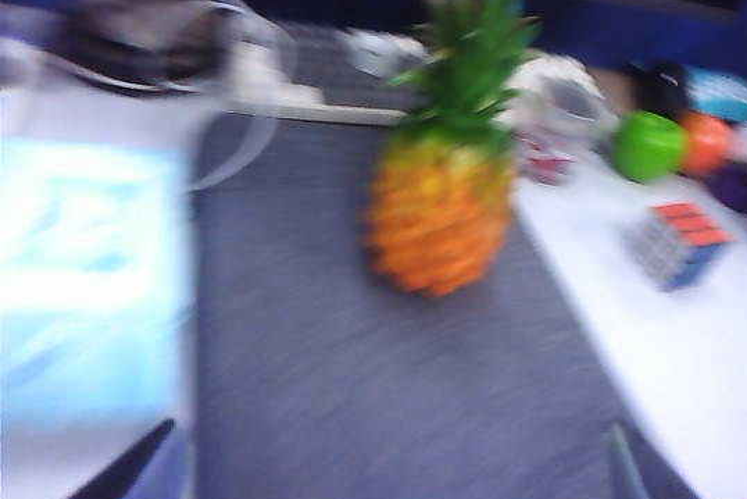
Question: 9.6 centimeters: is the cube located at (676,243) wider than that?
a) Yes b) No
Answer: b

